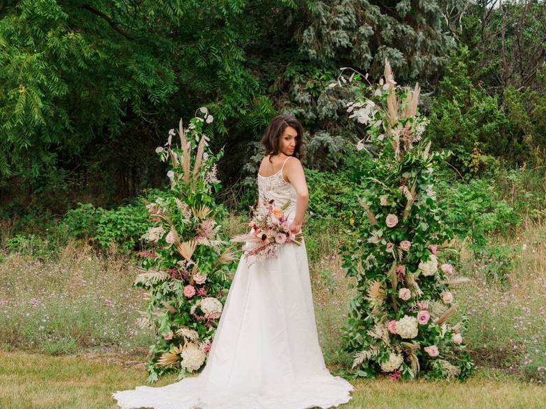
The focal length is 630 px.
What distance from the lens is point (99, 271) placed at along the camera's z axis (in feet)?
29.4

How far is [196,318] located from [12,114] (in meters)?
4.21

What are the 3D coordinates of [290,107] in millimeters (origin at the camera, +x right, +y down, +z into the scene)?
(326, -1814, 11750)

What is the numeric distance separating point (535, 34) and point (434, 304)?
51.6 feet

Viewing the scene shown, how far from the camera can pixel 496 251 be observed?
7.78 metres

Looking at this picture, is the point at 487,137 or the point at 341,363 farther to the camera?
the point at 487,137

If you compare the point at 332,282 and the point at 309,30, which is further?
the point at 309,30

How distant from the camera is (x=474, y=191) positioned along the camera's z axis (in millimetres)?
10077

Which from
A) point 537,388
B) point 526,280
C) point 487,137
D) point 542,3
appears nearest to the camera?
point 537,388

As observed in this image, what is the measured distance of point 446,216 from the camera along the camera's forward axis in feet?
17.9

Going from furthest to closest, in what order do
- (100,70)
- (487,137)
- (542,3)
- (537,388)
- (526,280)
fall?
1. (542,3)
2. (487,137)
3. (100,70)
4. (526,280)
5. (537,388)

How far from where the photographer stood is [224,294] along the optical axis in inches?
234

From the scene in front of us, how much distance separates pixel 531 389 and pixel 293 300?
1.97 meters

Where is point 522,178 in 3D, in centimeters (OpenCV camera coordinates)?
(447, -46, 1117)

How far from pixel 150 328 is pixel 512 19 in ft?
53.1

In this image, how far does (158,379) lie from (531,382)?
123 inches

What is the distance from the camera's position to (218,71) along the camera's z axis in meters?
11.0

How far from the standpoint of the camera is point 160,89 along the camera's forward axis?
10590 millimetres

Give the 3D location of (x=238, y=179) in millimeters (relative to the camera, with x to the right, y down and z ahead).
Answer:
(-712, -513, 12971)

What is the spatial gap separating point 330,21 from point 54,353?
789 centimetres

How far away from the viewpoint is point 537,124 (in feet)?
42.5

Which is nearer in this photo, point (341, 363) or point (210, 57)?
point (341, 363)

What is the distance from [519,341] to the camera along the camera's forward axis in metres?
5.60
